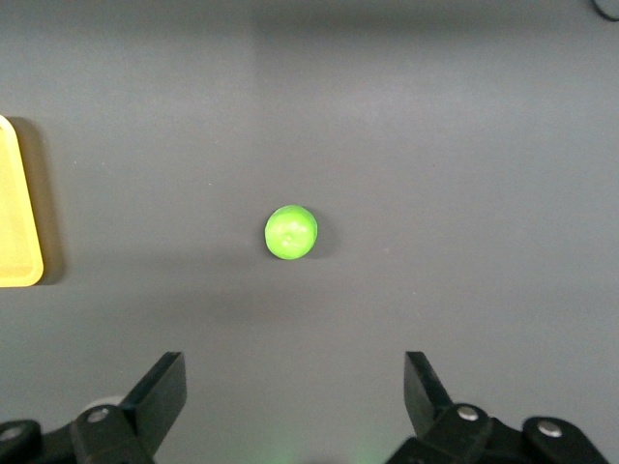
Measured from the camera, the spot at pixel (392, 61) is 0.526 m away.
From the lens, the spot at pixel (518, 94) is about 0.532 m away.
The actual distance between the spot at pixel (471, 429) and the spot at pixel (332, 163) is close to 0.489 m.
